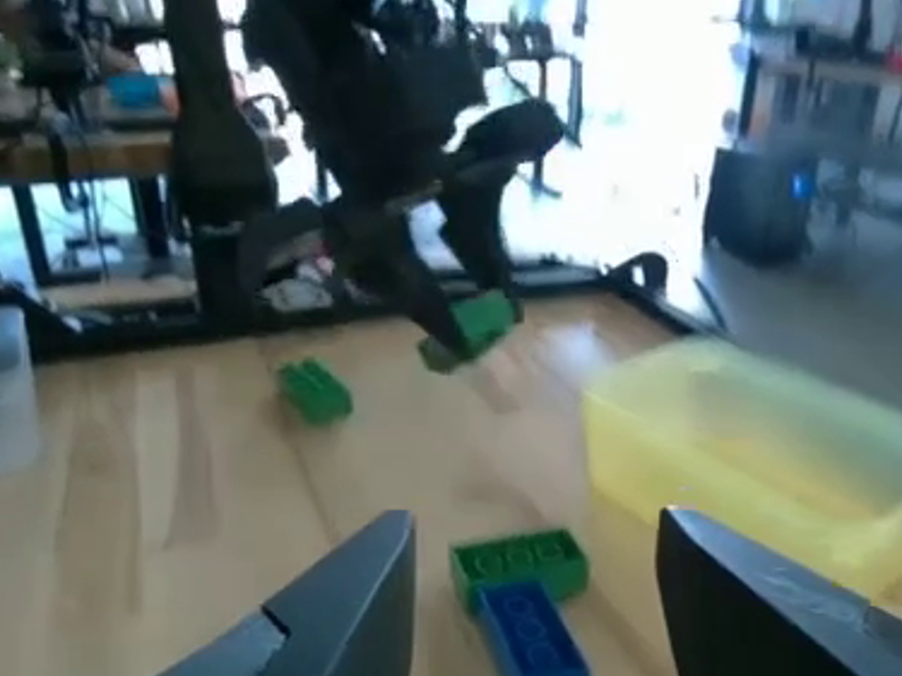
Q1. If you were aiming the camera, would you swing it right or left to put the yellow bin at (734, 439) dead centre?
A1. right

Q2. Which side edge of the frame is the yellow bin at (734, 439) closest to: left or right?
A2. right

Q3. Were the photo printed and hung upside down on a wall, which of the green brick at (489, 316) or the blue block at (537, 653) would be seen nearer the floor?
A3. the green brick

